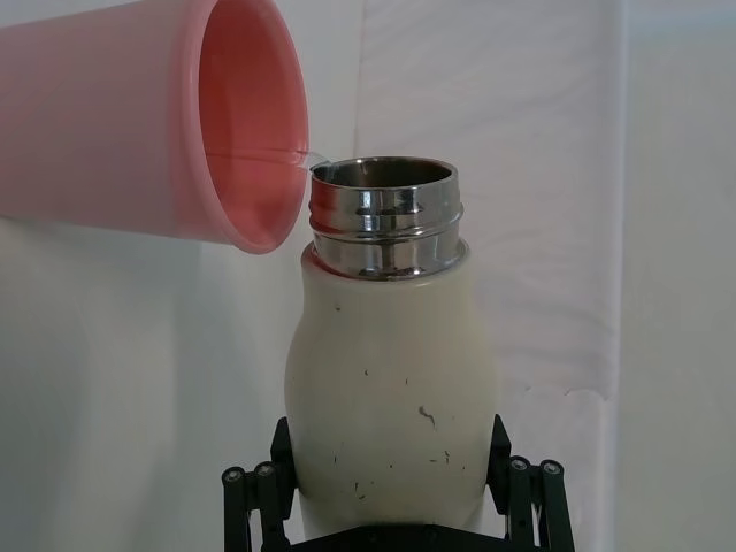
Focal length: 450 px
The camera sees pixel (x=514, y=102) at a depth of fifty centimetres.
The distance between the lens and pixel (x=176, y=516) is twenty-two centimetres.
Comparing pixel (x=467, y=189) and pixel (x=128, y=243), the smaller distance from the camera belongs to pixel (x=128, y=243).
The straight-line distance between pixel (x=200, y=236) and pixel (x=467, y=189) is forty-three centimetres.
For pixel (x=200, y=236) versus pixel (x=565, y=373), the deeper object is pixel (x=565, y=373).
